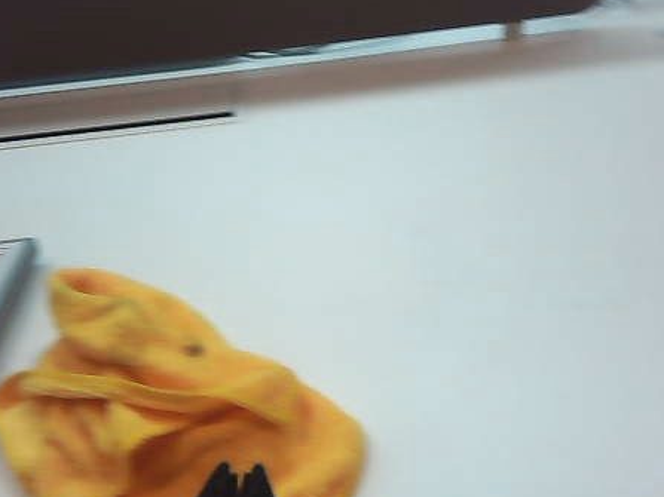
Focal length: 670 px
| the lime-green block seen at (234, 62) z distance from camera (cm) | no lime-green block in this image |
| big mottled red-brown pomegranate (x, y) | no big mottled red-brown pomegranate in this image |
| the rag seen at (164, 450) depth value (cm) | 28 |
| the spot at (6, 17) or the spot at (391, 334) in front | spot at (391, 334) |
